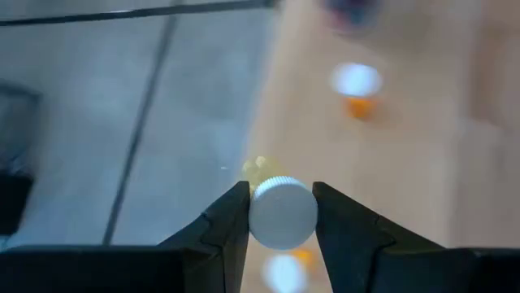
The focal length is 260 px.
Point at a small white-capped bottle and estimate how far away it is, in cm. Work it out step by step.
Pixel: (283, 213)
Edge pixels: (279, 249), (288, 177)
Apparent size = √((288 - 279)² + (249 - 177)²) = 73 px
True size ≈ 2.6 cm
Depth = focal length × true size / apparent size = 260 × 2.6 / 73 = 9.3 cm
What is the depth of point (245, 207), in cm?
8.7
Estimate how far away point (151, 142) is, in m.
1.665
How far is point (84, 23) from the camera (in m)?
2.196
